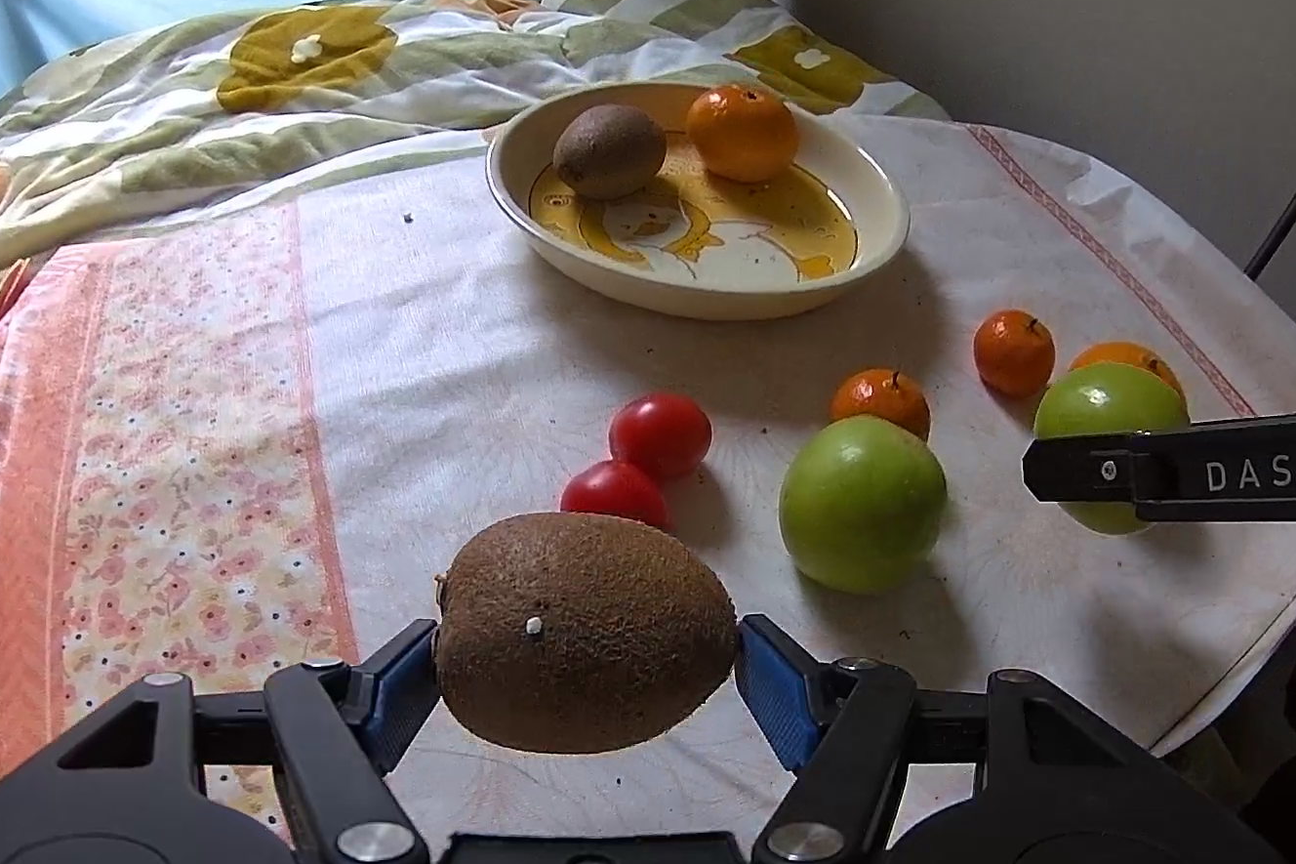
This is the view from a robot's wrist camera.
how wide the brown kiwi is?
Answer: 5.5 cm
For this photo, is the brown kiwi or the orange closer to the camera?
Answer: the brown kiwi
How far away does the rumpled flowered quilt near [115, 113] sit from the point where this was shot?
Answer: 77.1 cm
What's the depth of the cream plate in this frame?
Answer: 30.9 cm
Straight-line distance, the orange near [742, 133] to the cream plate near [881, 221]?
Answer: 8.0 cm
